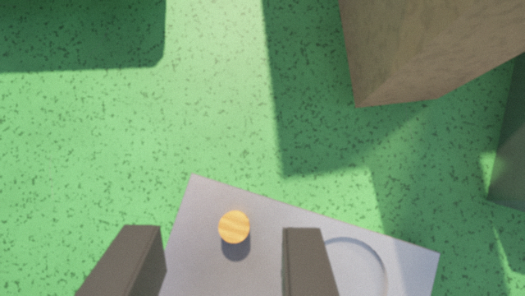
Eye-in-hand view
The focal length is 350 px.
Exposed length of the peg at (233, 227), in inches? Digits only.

0.5

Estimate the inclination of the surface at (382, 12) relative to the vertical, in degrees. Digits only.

0

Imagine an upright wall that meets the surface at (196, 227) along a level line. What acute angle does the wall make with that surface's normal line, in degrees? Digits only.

0

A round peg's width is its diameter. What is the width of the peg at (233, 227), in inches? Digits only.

0.5

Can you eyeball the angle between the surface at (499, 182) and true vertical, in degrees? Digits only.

0

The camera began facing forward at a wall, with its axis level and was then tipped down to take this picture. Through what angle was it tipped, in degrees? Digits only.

82

